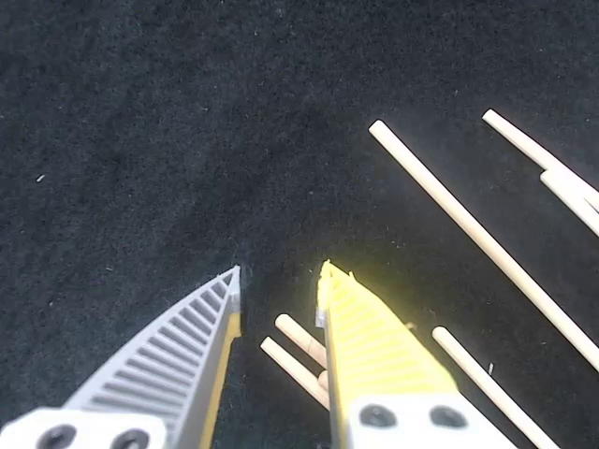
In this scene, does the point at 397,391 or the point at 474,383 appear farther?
the point at 474,383

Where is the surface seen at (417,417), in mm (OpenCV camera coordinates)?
(22, 34, 73)

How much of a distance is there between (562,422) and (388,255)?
0.287ft

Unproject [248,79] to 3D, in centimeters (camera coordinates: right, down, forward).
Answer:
(-1.5, -5.3, 16.2)

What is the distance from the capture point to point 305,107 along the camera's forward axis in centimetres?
16.3

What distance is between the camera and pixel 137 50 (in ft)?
0.527

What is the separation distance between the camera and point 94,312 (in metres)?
0.145

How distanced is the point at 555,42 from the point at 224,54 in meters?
0.136

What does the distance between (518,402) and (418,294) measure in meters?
0.052

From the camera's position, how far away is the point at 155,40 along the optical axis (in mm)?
162

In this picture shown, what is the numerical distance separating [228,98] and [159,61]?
0.029 metres

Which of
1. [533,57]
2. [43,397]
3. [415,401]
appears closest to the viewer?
[415,401]

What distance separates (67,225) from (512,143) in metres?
0.168

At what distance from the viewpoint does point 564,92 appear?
0.173m

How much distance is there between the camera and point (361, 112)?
6.46 inches

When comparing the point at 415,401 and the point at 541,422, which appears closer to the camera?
the point at 415,401

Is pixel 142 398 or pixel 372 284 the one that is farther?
pixel 372 284

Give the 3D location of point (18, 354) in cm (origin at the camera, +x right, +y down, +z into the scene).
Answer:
(-8.9, 4.5, 14.1)

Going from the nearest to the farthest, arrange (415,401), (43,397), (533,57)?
(415,401) < (43,397) < (533,57)

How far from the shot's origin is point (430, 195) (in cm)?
16.2

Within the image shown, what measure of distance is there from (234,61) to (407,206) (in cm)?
8.6

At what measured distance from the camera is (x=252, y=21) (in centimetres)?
16.6

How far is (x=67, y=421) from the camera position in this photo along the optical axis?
0.070 m
